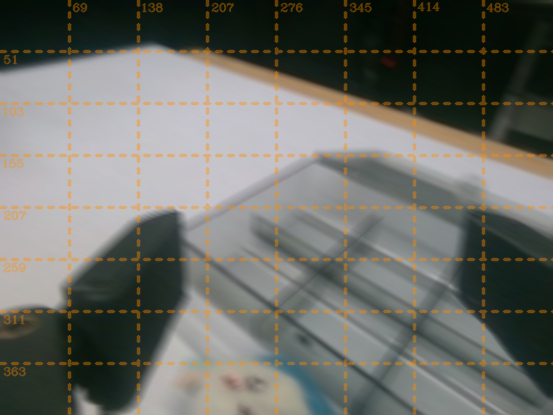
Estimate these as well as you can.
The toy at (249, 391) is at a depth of 17.1 cm.
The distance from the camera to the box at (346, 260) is 24.0 cm.
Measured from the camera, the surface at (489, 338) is 20.6 cm away.
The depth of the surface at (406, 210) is 24.0 cm.
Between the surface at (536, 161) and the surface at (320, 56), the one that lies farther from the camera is the surface at (320, 56).
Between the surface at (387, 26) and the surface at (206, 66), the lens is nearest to the surface at (206, 66).
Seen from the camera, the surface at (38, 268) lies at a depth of 22.8 cm.
